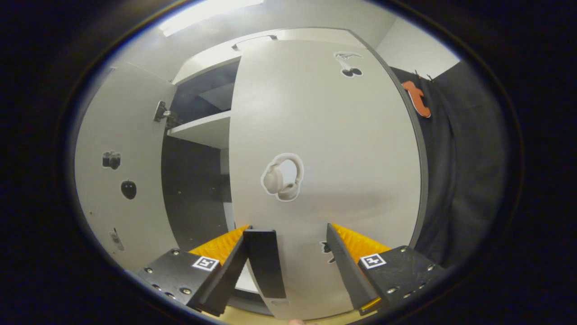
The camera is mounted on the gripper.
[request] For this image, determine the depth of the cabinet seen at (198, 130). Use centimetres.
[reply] 27.1 centimetres
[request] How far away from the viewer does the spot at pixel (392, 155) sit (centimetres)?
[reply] 14.1 centimetres
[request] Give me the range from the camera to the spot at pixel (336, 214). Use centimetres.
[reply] 14.1 centimetres
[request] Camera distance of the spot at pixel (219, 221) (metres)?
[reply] 0.419 metres
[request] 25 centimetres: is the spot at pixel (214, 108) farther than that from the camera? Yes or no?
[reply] yes
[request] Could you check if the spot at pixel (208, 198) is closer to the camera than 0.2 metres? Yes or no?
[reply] no
